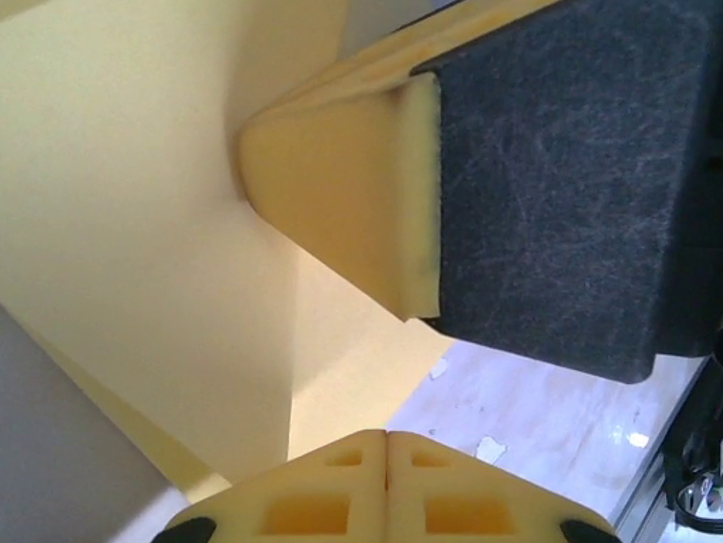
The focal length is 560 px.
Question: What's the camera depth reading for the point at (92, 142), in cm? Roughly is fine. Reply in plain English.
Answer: Relative to the camera, the point at (92, 142) sits at a depth of 8 cm.

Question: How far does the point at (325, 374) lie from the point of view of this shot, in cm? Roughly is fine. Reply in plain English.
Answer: The camera's distance to the point at (325, 374) comes out to 12 cm.

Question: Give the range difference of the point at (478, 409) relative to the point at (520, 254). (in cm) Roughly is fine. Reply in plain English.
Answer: The camera's distance to the point at (478, 409) is greater than its distance to the point at (520, 254) by 9 cm.

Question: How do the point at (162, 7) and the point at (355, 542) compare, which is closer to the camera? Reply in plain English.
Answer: Between the point at (355, 542) and the point at (162, 7), the nearer to the camera turns out to be the point at (355, 542).

